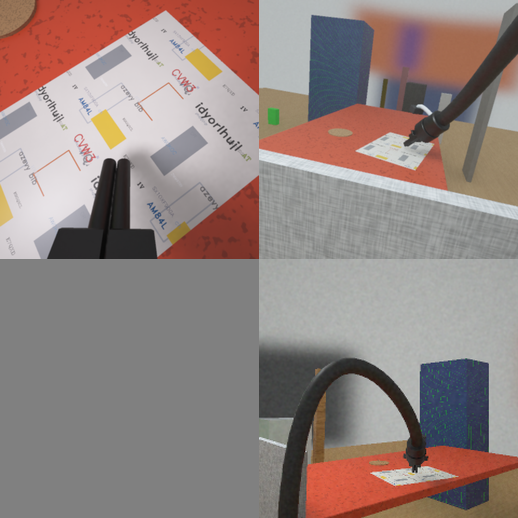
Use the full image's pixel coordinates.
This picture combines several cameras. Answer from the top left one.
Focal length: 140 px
Depth reading at the coaster located at (16,16)? Round it. About 19 cm from the camera.
Depth reading at the surface at (99,85)? Round it. About 16 cm from the camera.
Depth reading at the surface at (11,126)? Round it. About 15 cm from the camera.
Depth reading at the surface at (144,143)? Round it. About 14 cm from the camera.
Depth reading at the surface at (222,65)? Round it. About 16 cm from the camera.
Depth reading at the surface at (167,15)? Round it. About 18 cm from the camera.
Quick one: depth of the surface at (210,180)? Round it. It's about 13 cm away.
Compute the depth of the surface at (166,145) in camera coordinates. Round it. It's about 14 cm away.
